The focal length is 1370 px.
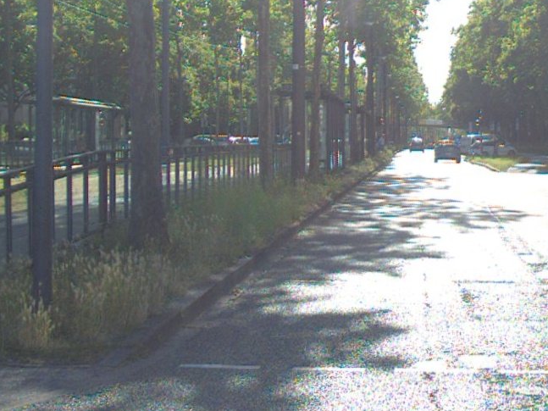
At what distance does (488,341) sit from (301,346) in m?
1.40

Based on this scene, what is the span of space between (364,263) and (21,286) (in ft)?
21.4

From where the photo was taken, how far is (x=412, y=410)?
305 inches

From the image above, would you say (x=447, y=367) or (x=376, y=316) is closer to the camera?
(x=447, y=367)

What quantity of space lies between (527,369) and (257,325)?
2720 millimetres

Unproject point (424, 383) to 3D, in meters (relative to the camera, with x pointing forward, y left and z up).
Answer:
(8.60, -0.95, -1.06)

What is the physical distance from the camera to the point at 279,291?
13549mm

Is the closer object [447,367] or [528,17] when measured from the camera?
[447,367]

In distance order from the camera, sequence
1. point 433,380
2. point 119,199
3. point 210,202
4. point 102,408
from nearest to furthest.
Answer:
point 102,408 → point 433,380 → point 119,199 → point 210,202

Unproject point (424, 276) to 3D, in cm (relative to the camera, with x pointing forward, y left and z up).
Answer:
(1512, -167, -75)

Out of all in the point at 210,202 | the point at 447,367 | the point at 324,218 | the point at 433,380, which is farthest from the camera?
the point at 324,218

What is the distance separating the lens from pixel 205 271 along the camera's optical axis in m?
13.3

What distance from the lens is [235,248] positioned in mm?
15715

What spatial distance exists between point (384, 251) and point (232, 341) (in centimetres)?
834

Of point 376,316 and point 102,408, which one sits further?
point 376,316

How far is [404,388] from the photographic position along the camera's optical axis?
331 inches

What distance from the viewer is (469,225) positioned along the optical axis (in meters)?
23.9

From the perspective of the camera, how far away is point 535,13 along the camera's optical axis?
76.3 m

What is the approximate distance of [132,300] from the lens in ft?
34.8

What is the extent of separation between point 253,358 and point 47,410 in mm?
2077

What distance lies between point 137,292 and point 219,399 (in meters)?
2.68

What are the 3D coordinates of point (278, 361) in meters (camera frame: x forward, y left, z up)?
(9.55, -0.04, -1.02)

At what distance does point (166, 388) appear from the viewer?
844 cm
